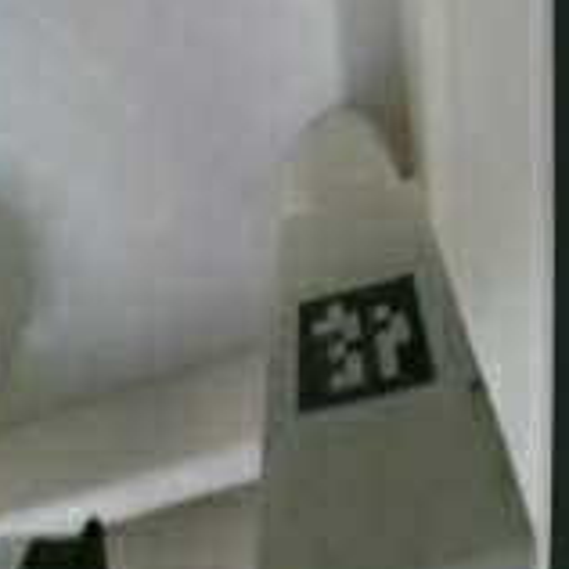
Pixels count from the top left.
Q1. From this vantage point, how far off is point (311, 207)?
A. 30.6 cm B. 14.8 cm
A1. B

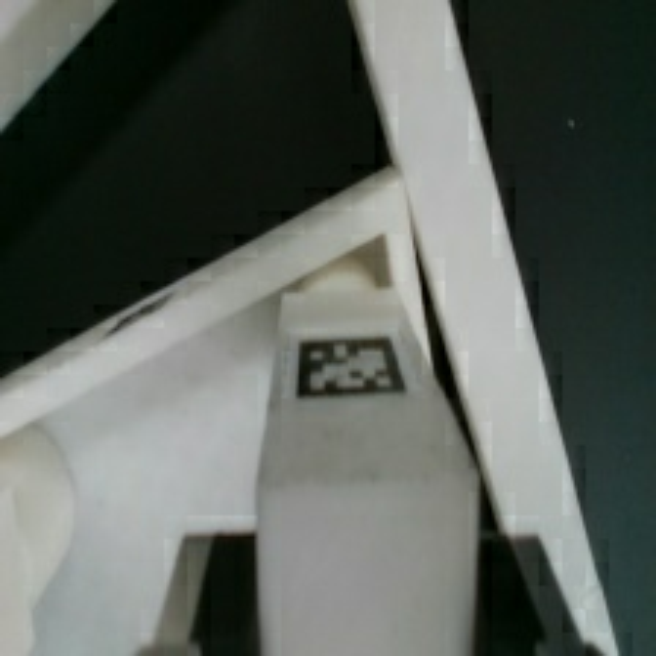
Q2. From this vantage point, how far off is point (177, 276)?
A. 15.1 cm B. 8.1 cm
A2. A

